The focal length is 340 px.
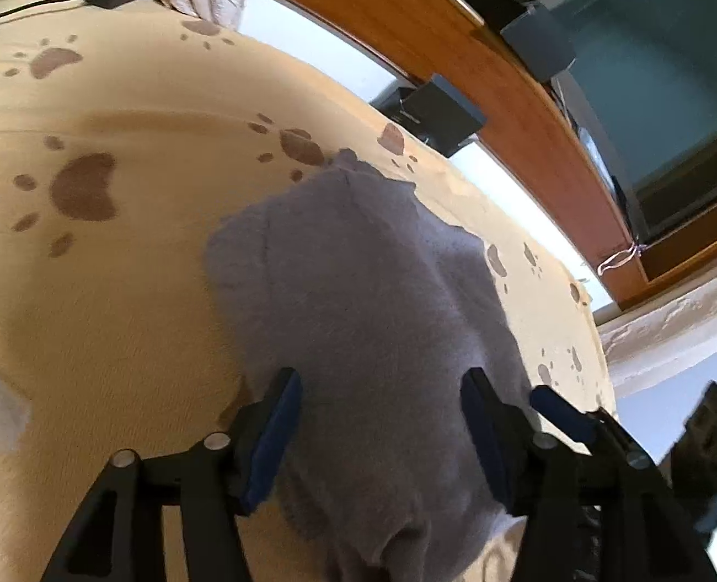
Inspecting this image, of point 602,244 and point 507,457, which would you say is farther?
point 602,244

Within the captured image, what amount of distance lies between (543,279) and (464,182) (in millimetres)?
208

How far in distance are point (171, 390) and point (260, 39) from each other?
0.357 m

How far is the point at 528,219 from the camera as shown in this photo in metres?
0.510

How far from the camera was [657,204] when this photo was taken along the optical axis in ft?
2.078

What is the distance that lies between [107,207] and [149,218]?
0.024 m

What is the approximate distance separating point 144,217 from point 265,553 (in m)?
0.165

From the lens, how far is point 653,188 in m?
0.670

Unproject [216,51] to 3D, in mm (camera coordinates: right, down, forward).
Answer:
(-128, -206, 221)

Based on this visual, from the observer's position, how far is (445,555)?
110 millimetres

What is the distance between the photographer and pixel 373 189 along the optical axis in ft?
0.673

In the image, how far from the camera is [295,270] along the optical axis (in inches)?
6.04

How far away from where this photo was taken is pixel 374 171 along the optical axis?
242 mm

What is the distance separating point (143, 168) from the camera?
149 millimetres

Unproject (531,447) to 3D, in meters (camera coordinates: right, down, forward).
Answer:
(0.044, 0.041, 0.073)

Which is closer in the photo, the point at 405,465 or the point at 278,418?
the point at 278,418

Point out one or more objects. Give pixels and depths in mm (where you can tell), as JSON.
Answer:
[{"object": "paw-print blanket", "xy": [84, 297]}, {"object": "grey sweater", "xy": [364, 330], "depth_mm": 153}]

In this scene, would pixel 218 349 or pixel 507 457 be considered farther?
pixel 218 349
